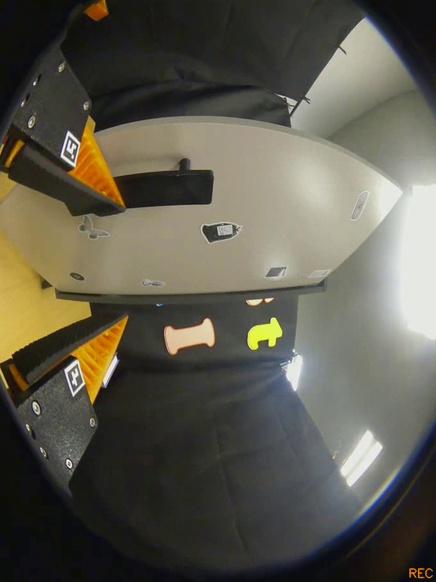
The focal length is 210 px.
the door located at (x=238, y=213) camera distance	205 millimeters
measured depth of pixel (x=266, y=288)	445 millimeters
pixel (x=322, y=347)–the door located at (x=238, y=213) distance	2558 millimeters
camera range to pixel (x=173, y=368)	1065 millimeters
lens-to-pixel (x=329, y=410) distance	1831 millimeters
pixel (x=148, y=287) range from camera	371 millimeters
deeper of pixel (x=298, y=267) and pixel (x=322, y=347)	Pixel (x=322, y=347)
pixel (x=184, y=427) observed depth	798 millimeters
